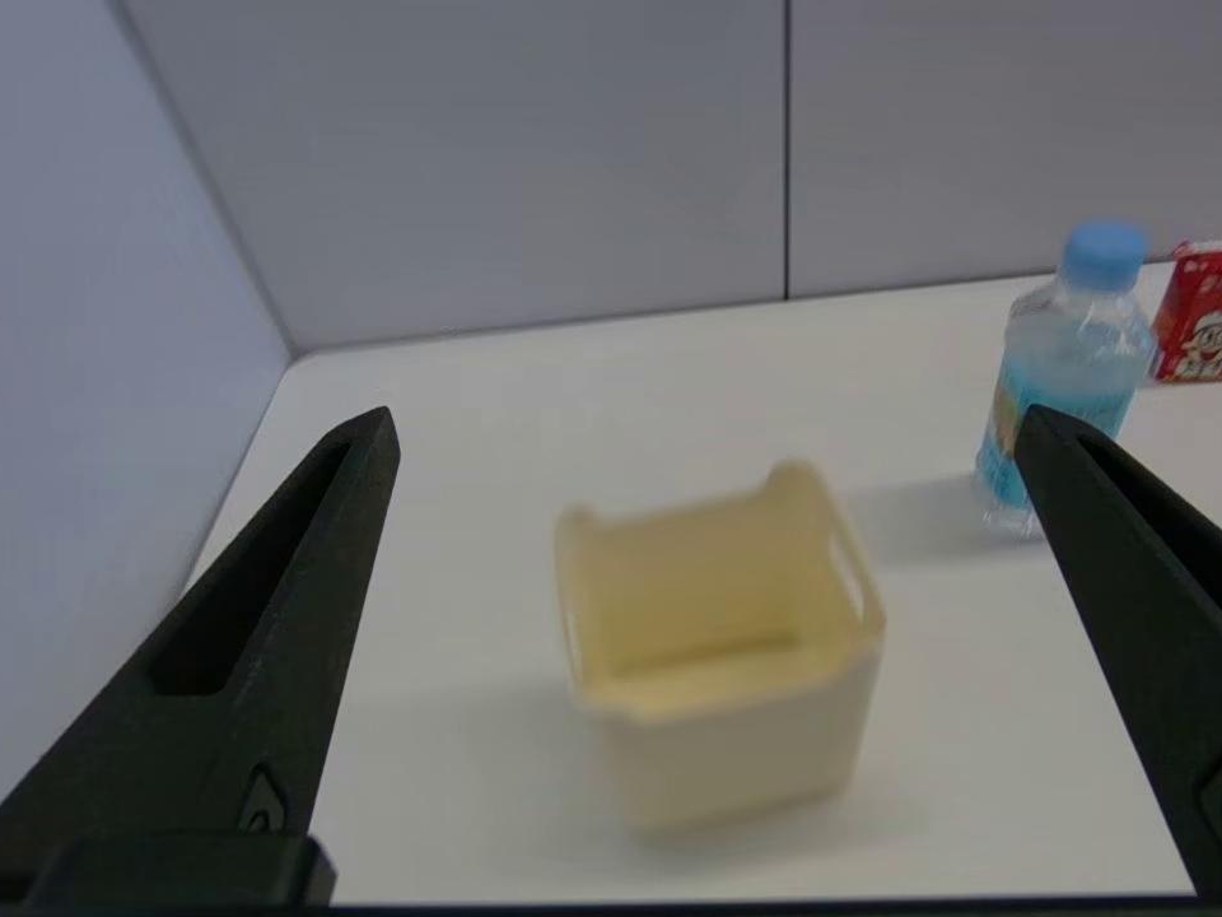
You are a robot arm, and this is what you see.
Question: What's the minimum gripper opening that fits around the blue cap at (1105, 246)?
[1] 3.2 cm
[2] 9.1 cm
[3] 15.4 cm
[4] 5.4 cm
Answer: [1] 3.2 cm

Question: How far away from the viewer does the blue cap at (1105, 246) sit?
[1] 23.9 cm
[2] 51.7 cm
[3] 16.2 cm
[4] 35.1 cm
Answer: [4] 35.1 cm

